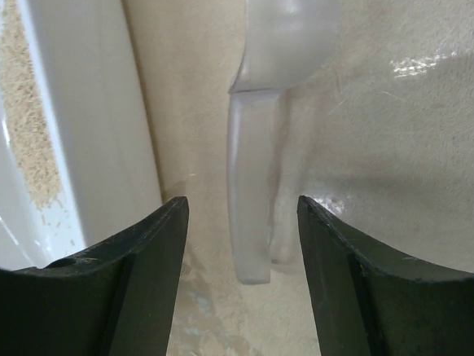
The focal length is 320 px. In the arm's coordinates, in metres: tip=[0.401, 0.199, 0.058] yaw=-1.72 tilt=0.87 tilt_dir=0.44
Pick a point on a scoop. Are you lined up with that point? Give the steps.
Scoop: pixel (292, 13)
Going straight down, the gripper lands at: (288, 182)
Offset right in the picture ≈ 0.002 m
Offset up in the picture ≈ 0.092 m
Picture right, in the arm's axes = (cos(yaw), sin(yaw)) = (cos(-1.72), sin(-1.72)) = (-0.149, -0.989)
Picture up, in the arm's axes = (-sin(yaw), cos(yaw)) = (0.989, -0.149)
Move = offset right × picture right + offset up × picture up = 0.002 × (-0.149, -0.989) + 0.092 × (0.989, -0.149) = (0.091, -0.016) m
Target = tip + move = (0.401, 0.199) + (0.091, -0.016) = (0.492, 0.183) m
Length of the move = √(0.091² + (-0.016)²) = 0.092 m
Lined up (within 0.02 m)? 0.092 ≥ 0.02, so no
